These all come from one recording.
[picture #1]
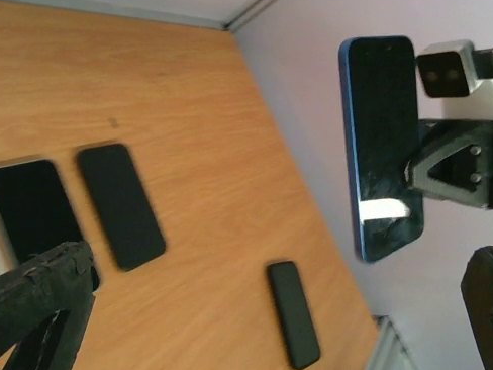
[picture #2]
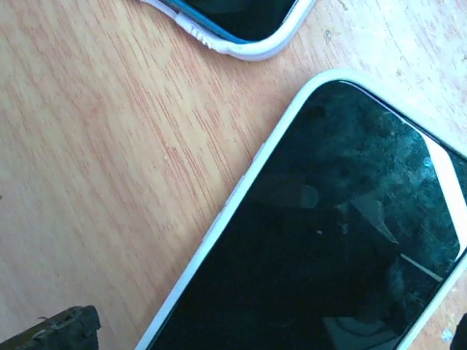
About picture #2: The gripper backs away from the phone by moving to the left.
